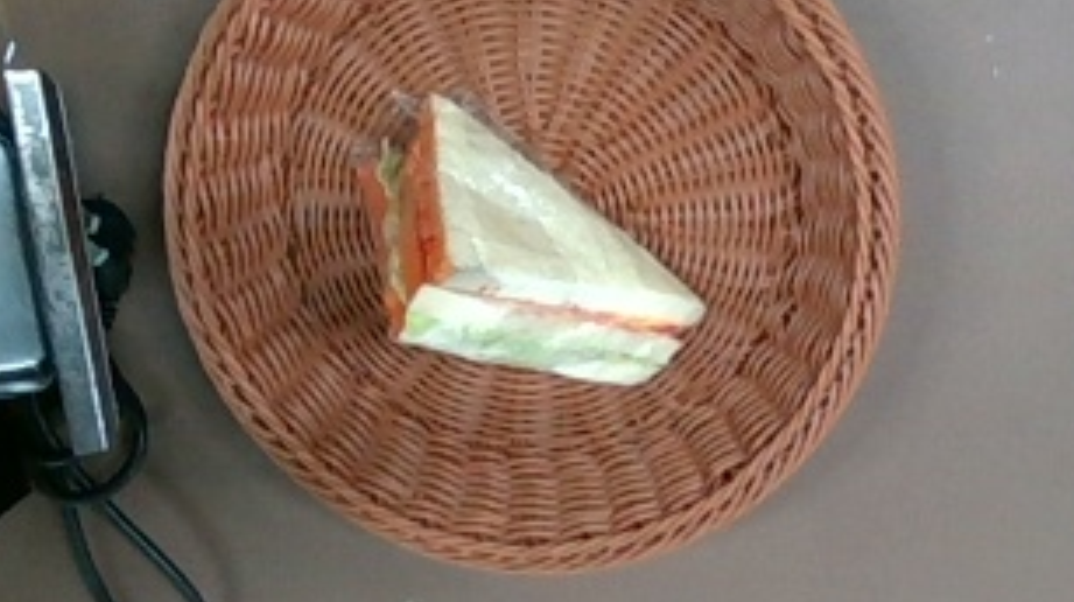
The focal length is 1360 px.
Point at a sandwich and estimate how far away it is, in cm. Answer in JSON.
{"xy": [502, 274], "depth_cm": 47.6}
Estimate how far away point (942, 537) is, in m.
0.632
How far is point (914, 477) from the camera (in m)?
0.623
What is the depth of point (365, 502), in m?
0.579
